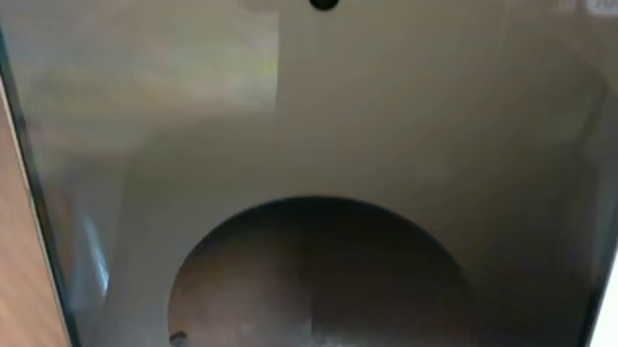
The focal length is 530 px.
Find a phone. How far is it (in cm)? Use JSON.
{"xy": [334, 134], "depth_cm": 6.9}
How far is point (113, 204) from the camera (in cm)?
7.3
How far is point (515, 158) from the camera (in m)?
0.069
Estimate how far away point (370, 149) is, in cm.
6.9
